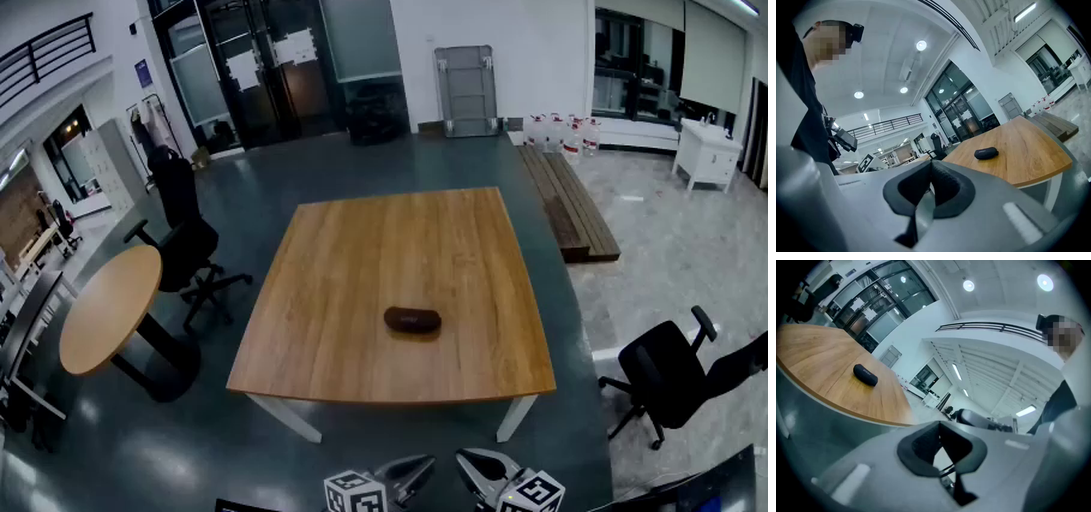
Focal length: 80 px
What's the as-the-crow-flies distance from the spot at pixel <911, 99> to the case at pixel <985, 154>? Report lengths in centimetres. Somewhere around 657 cm.
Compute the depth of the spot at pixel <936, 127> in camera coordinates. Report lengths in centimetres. The spot at pixel <936, 127> sits about 535 cm away.
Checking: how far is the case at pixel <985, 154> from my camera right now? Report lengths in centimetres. About 39 cm.
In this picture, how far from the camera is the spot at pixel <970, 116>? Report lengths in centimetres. Looks like 372 cm.
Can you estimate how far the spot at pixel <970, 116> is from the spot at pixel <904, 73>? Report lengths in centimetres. 431 cm
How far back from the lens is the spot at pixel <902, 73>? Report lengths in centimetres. Looks like 363 cm.
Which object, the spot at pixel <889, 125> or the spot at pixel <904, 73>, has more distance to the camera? The spot at pixel <889, 125>, by depth.
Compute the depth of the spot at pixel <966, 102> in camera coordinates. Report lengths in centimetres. About 363 cm.
